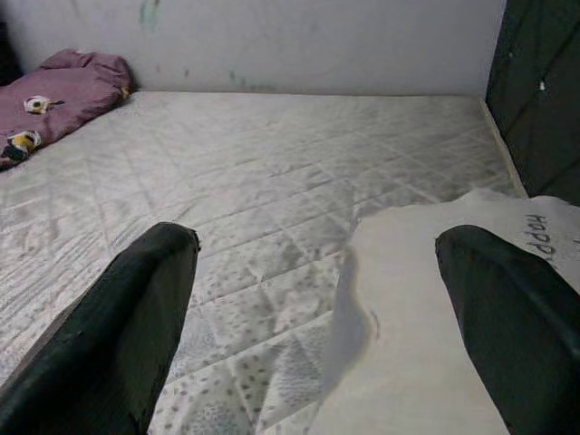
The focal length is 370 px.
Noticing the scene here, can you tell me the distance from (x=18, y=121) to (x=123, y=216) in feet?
2.467

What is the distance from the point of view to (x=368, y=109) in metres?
1.084

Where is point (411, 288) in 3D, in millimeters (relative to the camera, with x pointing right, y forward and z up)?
(109, 332, -67)

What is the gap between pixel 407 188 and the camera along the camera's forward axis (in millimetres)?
737

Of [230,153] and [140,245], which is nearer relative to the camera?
[140,245]

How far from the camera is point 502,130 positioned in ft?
2.835

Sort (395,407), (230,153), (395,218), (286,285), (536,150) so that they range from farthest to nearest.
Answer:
(230,153) → (536,150) → (286,285) → (395,218) → (395,407)

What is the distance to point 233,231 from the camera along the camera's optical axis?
0.665 metres

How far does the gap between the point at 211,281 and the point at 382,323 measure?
1.049 feet

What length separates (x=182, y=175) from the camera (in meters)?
0.851

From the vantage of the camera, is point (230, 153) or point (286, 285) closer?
point (286, 285)

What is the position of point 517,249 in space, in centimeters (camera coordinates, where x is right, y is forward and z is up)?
(5.0, 8.2, -0.8)

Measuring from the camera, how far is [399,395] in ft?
0.843

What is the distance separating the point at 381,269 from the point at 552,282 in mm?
322

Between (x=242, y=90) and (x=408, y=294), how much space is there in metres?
1.163

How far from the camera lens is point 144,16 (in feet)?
4.202

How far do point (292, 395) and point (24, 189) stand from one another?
2.652 ft

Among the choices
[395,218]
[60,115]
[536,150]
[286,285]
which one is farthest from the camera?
[60,115]

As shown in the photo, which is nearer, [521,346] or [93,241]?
[521,346]

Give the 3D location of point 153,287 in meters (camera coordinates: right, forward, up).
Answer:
(-0.026, 0.071, -0.014)

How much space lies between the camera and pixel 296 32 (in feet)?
3.825

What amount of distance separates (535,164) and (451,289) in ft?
2.303

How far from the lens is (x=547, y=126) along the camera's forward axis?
0.631m
